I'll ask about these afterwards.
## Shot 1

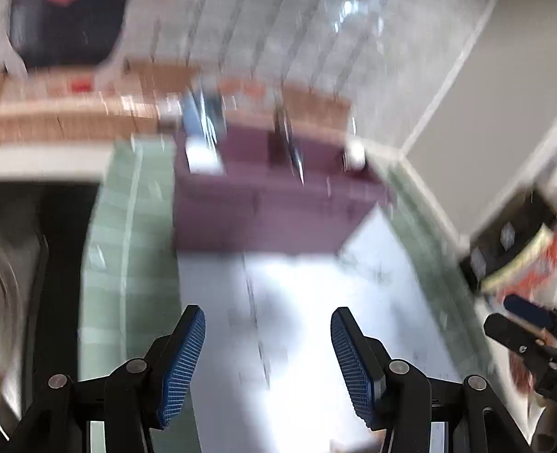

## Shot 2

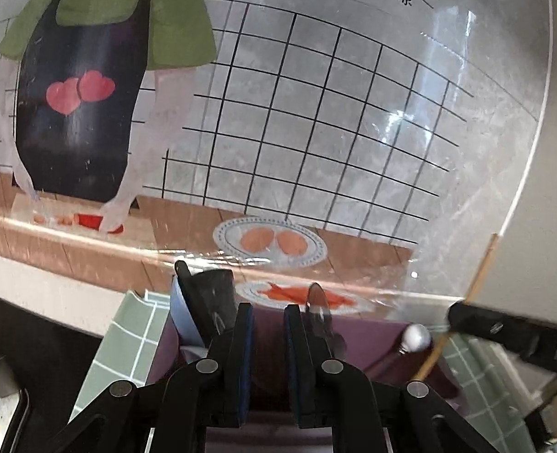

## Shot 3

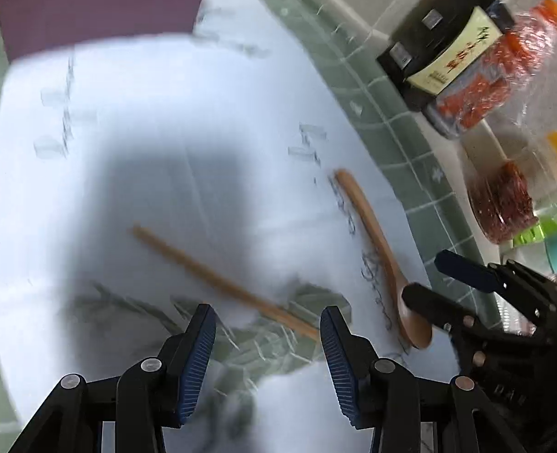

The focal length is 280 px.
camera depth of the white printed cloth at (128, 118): 15.6 centimeters
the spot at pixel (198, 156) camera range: 16.7 centimeters
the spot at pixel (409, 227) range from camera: 22.2 centimeters
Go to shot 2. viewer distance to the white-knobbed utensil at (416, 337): 18.1 centimeters
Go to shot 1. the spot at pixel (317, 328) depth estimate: 24.8 centimeters
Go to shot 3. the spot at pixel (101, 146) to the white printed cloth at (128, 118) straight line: 2.8 centimeters
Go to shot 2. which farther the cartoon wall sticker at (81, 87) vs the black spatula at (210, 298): the cartoon wall sticker
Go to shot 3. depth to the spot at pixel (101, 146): 14.2 centimeters
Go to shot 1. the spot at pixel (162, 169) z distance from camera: 30.8 centimeters
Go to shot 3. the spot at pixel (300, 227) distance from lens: 17.7 centimeters
